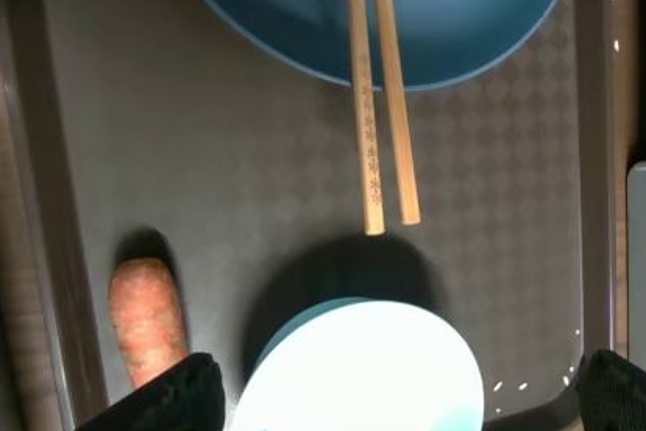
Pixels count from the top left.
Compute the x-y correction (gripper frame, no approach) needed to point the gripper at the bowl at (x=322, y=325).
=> left by 33 millimetres, down by 77 millimetres
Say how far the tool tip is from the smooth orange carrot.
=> around 155 millimetres
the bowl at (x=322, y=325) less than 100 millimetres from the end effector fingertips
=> no
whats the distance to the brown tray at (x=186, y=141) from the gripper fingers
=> around 179 millimetres
